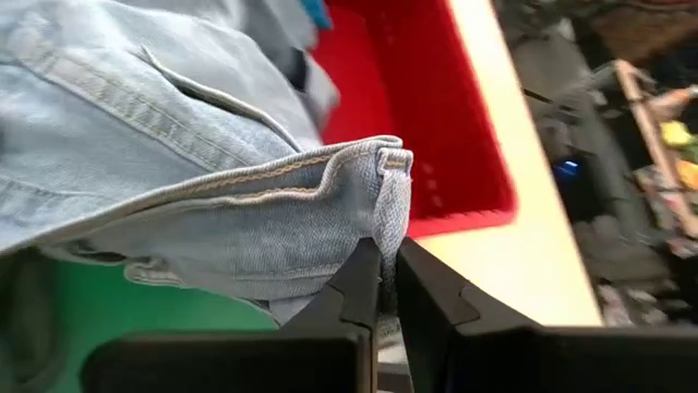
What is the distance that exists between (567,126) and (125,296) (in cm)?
341.8

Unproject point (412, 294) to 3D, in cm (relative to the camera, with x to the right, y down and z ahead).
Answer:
(1.5, 2.3, 8.3)

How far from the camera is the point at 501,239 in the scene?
85.0cm

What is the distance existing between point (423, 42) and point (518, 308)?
61.2 cm

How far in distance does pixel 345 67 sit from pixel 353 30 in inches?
4.33

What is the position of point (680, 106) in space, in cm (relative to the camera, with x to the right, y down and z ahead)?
(229.7, -63.3, 242.9)

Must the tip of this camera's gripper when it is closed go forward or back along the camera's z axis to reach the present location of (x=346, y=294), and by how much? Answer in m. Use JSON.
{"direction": "back", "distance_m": 0.042}

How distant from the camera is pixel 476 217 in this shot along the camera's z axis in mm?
489

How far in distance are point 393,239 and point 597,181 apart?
123.93 inches

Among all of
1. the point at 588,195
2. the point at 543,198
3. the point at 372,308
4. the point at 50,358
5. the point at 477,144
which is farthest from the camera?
the point at 588,195

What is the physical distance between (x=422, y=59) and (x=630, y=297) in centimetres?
324.7

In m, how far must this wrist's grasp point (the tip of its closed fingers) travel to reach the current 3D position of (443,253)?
0.638

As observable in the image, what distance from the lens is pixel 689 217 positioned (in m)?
2.246

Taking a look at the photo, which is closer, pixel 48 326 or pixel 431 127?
pixel 48 326

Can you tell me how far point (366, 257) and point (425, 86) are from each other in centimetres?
65.1

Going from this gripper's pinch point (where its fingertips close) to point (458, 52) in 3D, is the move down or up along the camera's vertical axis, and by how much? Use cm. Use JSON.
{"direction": "up", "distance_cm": 27.3}

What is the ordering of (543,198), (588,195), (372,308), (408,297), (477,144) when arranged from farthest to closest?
(588,195), (543,198), (477,144), (408,297), (372,308)

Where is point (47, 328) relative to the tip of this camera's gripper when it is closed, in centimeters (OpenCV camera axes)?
(-32.0, 11.5, 24.9)

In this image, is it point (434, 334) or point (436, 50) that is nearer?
point (434, 334)

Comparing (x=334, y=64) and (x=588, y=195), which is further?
(x=588, y=195)

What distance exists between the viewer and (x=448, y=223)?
45.5 cm

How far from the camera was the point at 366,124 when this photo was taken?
0.705 m

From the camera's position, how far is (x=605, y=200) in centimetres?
257.5

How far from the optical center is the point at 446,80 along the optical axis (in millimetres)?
643

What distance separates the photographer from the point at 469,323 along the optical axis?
58 millimetres

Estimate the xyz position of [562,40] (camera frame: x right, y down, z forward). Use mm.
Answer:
(2176, -1600, 3572)

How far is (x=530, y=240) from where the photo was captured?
92.4cm
